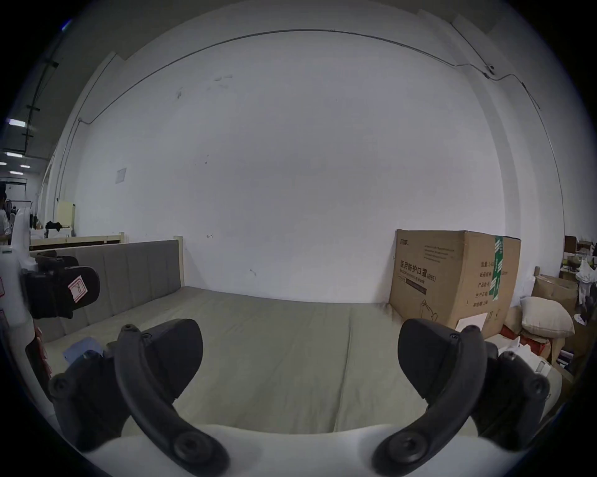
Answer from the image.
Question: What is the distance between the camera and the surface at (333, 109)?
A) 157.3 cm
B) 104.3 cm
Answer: B)

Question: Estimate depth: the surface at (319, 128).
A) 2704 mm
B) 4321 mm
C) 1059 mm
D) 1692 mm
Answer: C)

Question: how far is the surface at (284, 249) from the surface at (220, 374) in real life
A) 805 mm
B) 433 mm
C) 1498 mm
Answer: A)

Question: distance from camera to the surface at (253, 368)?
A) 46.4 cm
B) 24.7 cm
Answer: A)

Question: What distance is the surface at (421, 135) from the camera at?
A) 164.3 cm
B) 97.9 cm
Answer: B)

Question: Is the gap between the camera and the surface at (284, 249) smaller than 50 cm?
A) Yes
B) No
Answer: B)

